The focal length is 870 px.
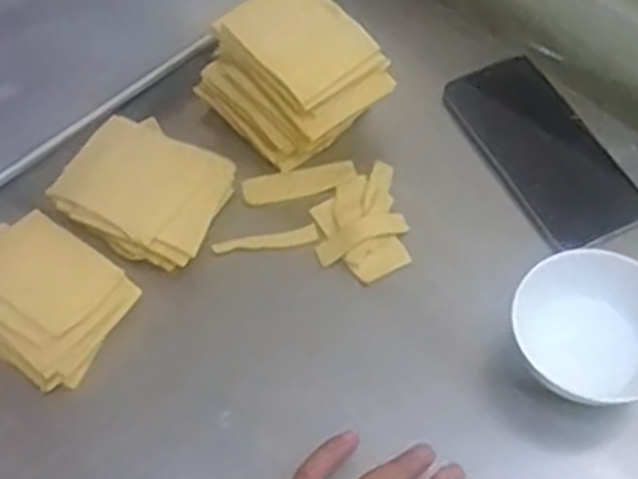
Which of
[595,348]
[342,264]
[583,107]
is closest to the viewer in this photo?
[595,348]

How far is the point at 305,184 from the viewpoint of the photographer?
25.04 inches

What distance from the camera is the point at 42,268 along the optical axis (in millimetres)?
557

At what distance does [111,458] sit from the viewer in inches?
21.19

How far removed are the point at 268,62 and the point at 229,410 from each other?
233mm

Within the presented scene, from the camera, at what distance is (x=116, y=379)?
568mm

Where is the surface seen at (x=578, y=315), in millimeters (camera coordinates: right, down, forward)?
(160, 47, 543)

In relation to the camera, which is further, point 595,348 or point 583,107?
point 583,107

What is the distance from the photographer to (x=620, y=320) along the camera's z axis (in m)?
0.545

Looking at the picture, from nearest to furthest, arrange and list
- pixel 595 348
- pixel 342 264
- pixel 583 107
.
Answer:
pixel 595 348, pixel 342 264, pixel 583 107

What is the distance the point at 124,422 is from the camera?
1.803 feet

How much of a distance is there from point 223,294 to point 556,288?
0.219 m

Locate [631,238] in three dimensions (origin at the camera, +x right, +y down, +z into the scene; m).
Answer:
(0.217, 0.000, 0.615)

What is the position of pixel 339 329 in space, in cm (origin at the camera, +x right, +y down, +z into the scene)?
(1.3, 6.1, 58.2)

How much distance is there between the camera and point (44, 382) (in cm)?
54.2

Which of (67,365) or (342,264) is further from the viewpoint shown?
(342,264)

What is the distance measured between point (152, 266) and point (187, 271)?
25 millimetres

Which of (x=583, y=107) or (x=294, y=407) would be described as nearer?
(x=294, y=407)

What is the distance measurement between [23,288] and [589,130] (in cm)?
42.9

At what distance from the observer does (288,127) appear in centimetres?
61.2

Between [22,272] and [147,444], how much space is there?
13.9cm

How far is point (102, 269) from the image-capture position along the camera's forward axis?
21.86 inches

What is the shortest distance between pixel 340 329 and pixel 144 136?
0.199 m
